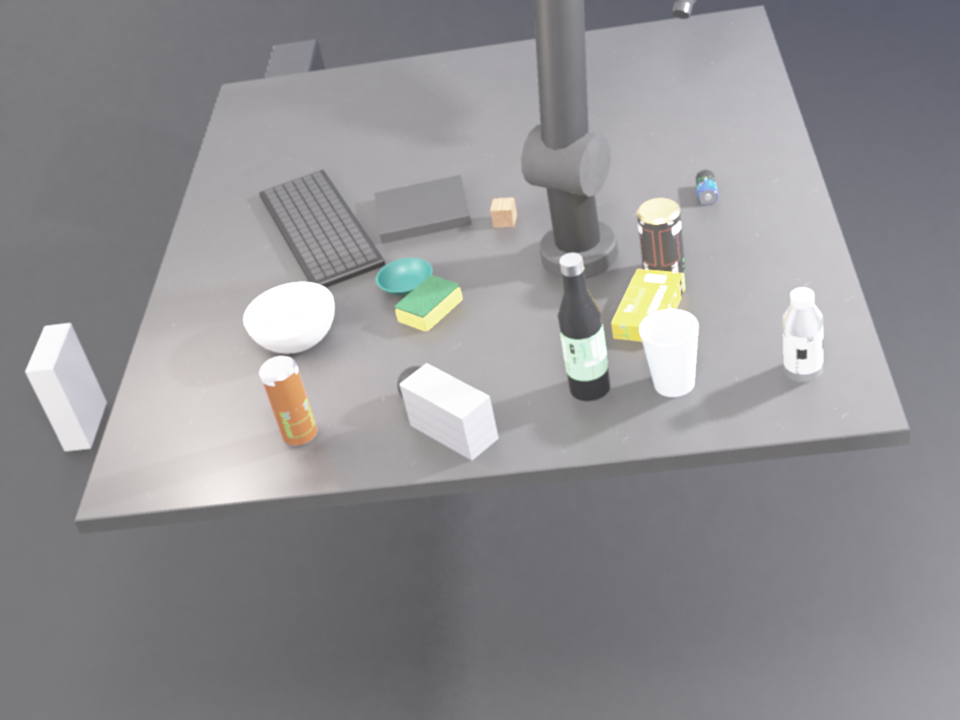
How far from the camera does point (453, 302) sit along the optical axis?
215.5 centimetres

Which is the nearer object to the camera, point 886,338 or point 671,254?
point 671,254

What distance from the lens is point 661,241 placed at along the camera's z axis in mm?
2062

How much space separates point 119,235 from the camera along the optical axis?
4195mm

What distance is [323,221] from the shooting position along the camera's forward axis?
2.394m

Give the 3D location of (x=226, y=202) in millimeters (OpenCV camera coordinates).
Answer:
(-480, -298, 2535)

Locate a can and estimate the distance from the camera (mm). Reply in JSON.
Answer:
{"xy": [288, 400], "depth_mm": 1904}

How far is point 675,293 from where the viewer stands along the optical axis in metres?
2.050

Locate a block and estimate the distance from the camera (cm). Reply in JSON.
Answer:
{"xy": [449, 411], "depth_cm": 184.4}

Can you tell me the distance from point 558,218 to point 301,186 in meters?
0.599

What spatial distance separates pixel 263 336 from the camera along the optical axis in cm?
215.6

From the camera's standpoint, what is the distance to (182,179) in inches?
173.33

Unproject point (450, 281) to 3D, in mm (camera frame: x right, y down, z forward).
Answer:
(-48, -127, 2162)

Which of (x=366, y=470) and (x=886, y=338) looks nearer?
(x=366, y=470)

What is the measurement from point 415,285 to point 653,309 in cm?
42.0

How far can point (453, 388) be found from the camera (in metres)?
1.881

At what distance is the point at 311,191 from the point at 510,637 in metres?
0.983

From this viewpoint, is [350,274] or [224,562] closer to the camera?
[350,274]

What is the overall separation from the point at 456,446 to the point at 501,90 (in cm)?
104.8
